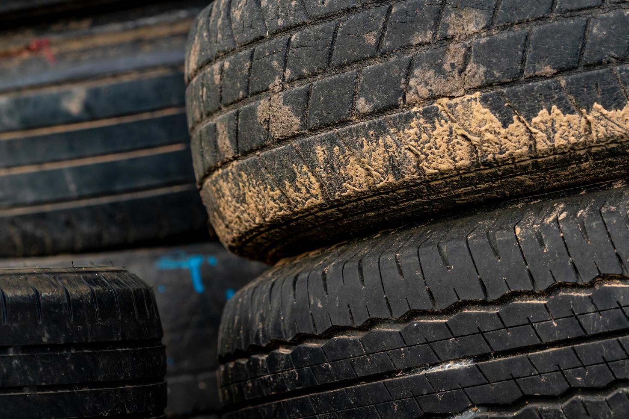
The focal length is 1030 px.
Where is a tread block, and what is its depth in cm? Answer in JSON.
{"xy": [555, 47], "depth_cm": 57.3}
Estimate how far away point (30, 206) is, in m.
0.838
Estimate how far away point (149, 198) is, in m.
0.838
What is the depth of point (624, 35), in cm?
56.5
